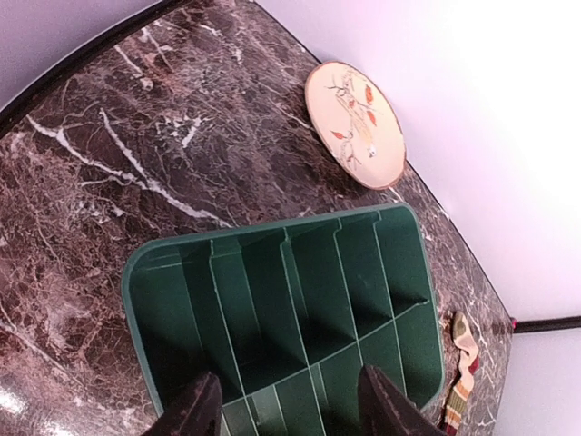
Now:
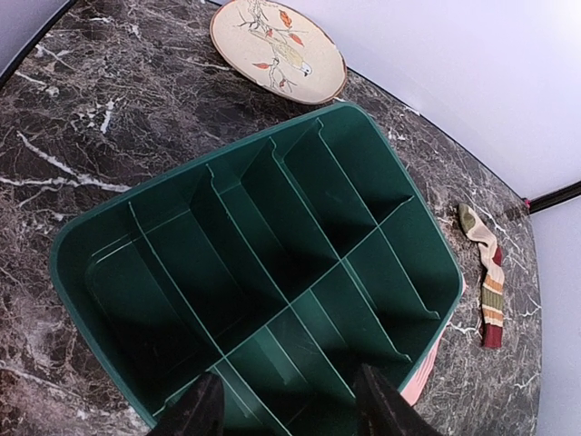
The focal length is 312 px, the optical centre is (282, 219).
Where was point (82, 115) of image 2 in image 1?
[168, 121]
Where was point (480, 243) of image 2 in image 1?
[463, 351]
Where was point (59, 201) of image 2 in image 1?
[123, 196]
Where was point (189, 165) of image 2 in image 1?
[272, 225]
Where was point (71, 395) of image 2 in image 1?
[74, 381]
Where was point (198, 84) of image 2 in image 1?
[279, 133]
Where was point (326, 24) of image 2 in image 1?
[401, 112]
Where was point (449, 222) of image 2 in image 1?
[443, 325]
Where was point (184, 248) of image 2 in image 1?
[225, 284]
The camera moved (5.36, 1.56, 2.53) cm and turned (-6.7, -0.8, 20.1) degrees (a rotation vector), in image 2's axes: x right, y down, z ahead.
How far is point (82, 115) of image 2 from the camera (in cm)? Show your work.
Same point in image 1: (168, 121)
Lens distortion: too large to triangulate
Estimated depth ≈ 24.6 cm
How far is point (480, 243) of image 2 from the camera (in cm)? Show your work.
Same point in image 1: (463, 351)
Lens distortion: too large to triangulate
Estimated depth ≈ 48.6 cm
